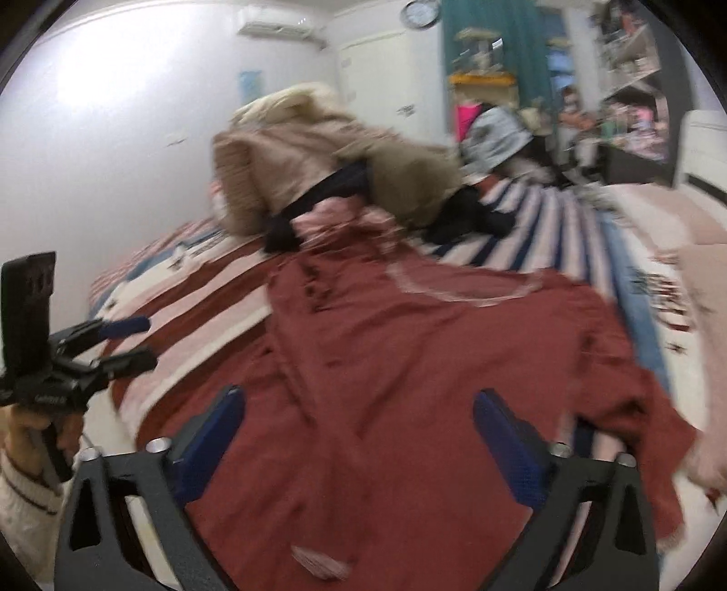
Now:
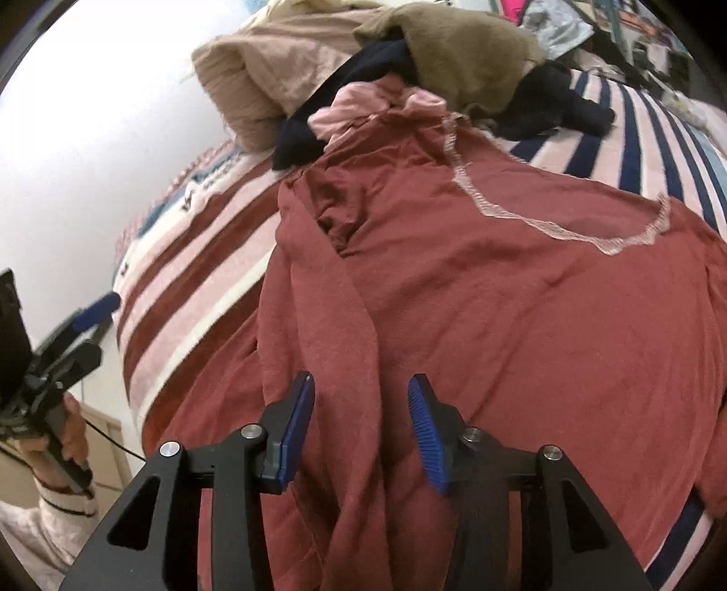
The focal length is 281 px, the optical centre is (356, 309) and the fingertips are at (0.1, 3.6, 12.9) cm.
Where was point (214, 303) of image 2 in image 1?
[222, 333]
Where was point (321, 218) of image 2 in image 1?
[307, 286]
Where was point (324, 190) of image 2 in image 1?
[308, 270]
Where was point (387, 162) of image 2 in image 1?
[348, 257]
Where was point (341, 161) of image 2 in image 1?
[319, 253]
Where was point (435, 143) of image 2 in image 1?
[378, 247]
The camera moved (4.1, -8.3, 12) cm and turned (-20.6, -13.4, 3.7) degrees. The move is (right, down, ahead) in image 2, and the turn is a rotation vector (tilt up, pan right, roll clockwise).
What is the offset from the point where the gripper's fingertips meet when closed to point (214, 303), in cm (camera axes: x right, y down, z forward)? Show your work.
In image 1: (222, 333)
Lens distortion: small
With the camera's turn undone = (222, 333) rotated by (20.6, 13.4, -3.7) degrees = (292, 238)
Shift in x = 292 - 214 = 78 px
Pixels from centre = 292 - 356 = -64 px
Depth = (focal length × move right - pixels from centre × move ahead) / shift = (281 × 4.1 - (-64) × 12) / 78 = (1152.1 - (-768)) / 78 = 1920.1 / 78 = 24.6 cm
Right of the camera ≈ -13.7 cm
Down from the camera ≈ -0.5 cm
From the fingertips = (right, down, depth) - fingertips = (-13.7, -0.5, 24.6) - (0.1, 3.6, 12.9) = (-13.8, -4.1, 11.7) cm
If I closed now, would that point be between the fingertips? no
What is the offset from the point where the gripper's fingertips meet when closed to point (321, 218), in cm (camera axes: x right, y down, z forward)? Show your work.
In image 1: (307, 286)
Lens distortion: small
With the camera's turn undone = (307, 286) rotated by (20.6, 13.4, -3.7) degrees = (367, 179)
Shift in x = 367 - 321 = 46 px
Pixels from centre = 367 - 356 = 11 px
Depth = (focal length × move right - pixels from centre × move ahead) / shift = (281 × 4.1 - 11 × 12) / 46 = (1152.1 - 132) / 46 = 1020.1 / 46 = 22.2 cm
Right of the camera ≈ -2.9 cm
Down from the camera ≈ -7.5 cm
From the fingertips = (right, down, depth) - fingertips = (-2.9, -7.5, 22.2) - (0.1, 3.6, 12.9) = (-3.0, -11.1, 9.3) cm
If I closed now, would that point be between the fingertips? no
